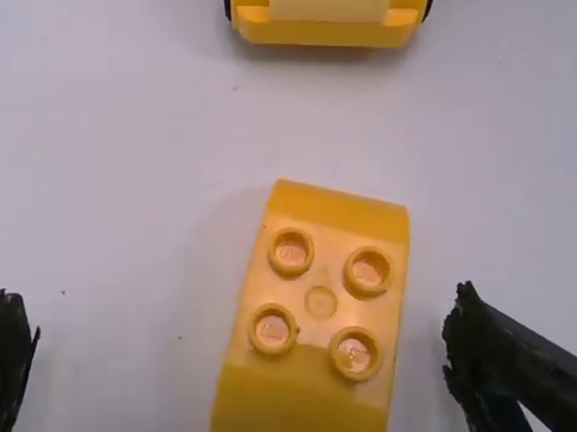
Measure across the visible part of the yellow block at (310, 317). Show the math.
True size: about 3.1 cm
Opposite edges: (239, 305), (397, 333)
Size in the image = sqrt((397 - 239)^2 + (333 - 305)^2) = 160 px
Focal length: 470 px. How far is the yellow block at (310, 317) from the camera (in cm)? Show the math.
Depth = focal length * true size / size in the image = 470 * 3.1 / 160 = 9.1 cm
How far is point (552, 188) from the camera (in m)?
0.123
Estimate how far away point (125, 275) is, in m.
0.120
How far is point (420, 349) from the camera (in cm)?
10.7
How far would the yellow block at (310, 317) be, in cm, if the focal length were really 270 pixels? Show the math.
Depth = focal length * true size / size in the image = 270 * 3.1 / 160 = 5.2 cm
